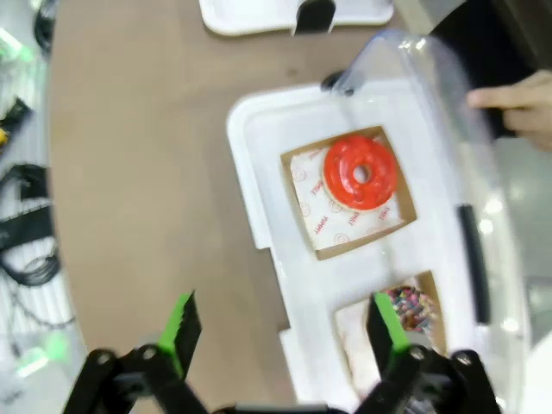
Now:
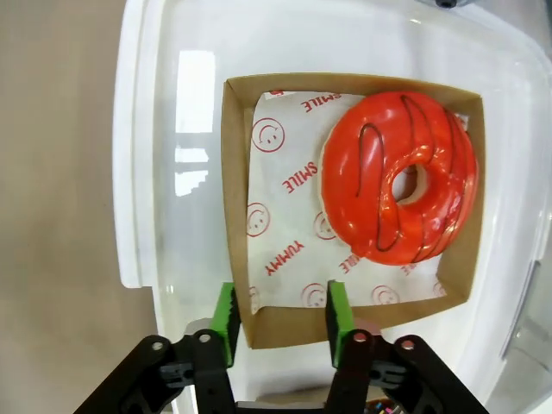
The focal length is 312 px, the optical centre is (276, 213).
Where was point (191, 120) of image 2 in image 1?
[267, 176]
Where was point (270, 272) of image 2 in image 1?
[316, 232]
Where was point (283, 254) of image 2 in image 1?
[320, 223]
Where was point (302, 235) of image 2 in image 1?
[325, 212]
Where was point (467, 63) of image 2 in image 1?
[375, 112]
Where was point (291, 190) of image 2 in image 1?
[314, 194]
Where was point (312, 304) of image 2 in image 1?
[340, 242]
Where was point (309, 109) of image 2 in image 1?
[311, 158]
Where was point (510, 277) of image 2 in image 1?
[450, 209]
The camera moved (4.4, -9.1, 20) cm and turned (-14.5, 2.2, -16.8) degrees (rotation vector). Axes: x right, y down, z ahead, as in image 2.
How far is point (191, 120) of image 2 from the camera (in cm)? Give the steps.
In image 1: (267, 176)
Lens distortion: too large to triangulate
Depth by eye ≈ 14.6 cm
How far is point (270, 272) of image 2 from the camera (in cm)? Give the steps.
In image 1: (316, 232)
Lens distortion: small
With the camera's turn undone = (316, 232) rotated by (14.5, -2.2, 16.8) degrees = (309, 163)
Parallax in y = 163 - 272 = -109 px
Pixels from centre = 163 - 213 = -50 px
Depth = (focal length · move down - pixels from centre · move ahead) / parallax = (312 · (-9.1) - (-50) · 20) / (-109) = (-2839.2 - (-1000)) / (-109) = -1839.2 / (-109) = 16.9 cm
